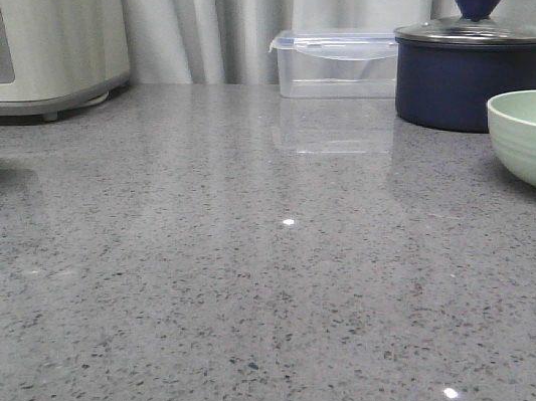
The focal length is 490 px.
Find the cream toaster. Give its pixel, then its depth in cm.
(64, 46), 51.9 cm
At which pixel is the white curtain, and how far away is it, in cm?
(185, 28), 78.8 cm
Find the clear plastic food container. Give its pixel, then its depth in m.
(292, 47), 0.619 m
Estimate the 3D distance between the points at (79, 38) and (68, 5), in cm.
3.6
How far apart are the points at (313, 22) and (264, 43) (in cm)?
8.1
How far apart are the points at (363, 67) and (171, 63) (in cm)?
29.3
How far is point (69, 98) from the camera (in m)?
0.535
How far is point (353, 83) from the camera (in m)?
0.815
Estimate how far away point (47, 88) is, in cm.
50.8
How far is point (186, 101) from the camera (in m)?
0.762
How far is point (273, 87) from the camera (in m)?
0.789
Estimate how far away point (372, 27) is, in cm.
75.2
